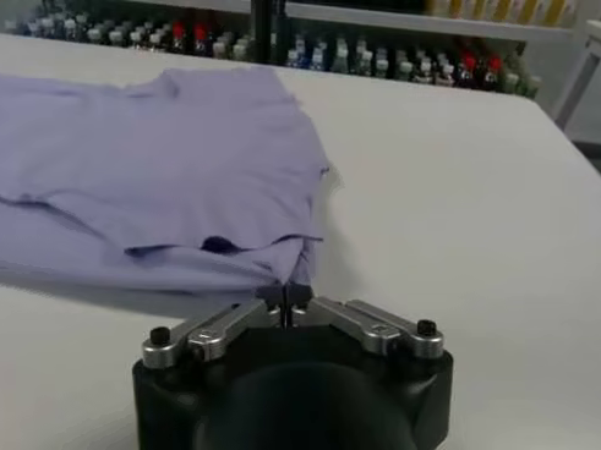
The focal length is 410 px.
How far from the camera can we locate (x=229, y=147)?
39.9cm

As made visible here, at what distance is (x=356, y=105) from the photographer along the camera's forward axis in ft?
1.713

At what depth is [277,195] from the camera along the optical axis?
1.102 ft

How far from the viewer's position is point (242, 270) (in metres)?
0.265

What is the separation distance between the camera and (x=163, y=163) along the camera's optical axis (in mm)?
369

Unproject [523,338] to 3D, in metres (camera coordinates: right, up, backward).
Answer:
(0.145, -0.074, -0.265)

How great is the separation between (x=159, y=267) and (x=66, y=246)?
7.4 centimetres

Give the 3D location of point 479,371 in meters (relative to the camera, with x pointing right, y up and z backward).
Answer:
(0.107, -0.088, -0.243)

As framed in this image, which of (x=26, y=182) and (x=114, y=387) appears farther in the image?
(x=26, y=182)

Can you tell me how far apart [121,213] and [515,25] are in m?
1.357

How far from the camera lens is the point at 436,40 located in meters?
1.491

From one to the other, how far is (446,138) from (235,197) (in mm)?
276

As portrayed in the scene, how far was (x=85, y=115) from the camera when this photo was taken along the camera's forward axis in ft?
1.417

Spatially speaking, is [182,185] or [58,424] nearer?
[58,424]

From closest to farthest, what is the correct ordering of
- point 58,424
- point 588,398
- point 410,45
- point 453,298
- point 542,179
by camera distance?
point 58,424 < point 588,398 < point 453,298 < point 542,179 < point 410,45

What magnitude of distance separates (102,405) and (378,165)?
1.036 ft

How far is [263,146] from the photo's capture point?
1.332 ft

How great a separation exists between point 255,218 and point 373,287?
3.99 inches

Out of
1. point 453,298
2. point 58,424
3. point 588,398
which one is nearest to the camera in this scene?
point 58,424

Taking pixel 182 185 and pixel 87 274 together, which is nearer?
pixel 87 274

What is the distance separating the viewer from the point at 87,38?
4.570 ft

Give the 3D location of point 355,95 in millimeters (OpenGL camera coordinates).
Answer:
(73, 173, -546)

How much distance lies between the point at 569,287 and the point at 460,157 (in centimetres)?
18.7
